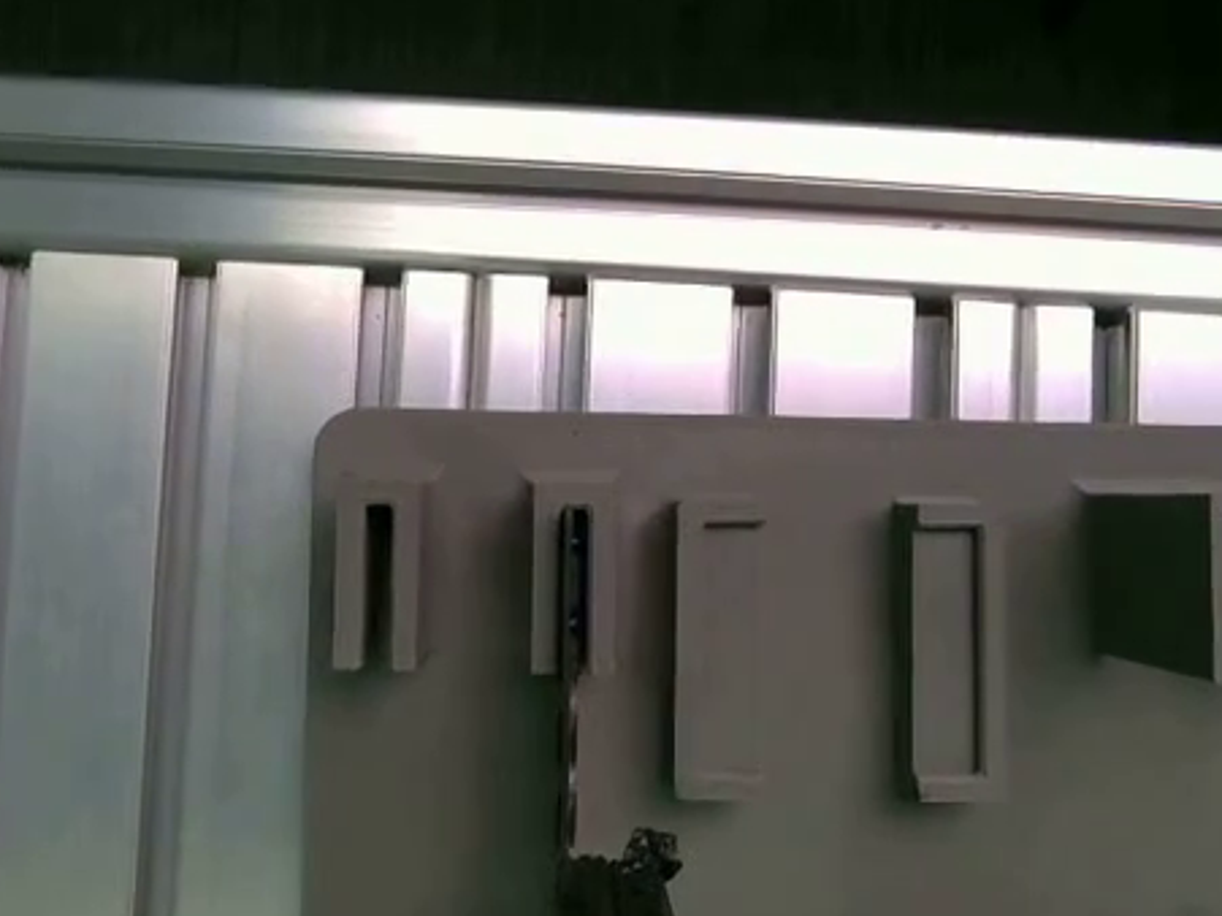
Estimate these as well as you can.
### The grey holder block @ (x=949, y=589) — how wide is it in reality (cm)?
2.0 centimeters

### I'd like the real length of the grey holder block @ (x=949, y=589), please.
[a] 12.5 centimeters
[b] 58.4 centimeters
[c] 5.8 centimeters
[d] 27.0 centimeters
c

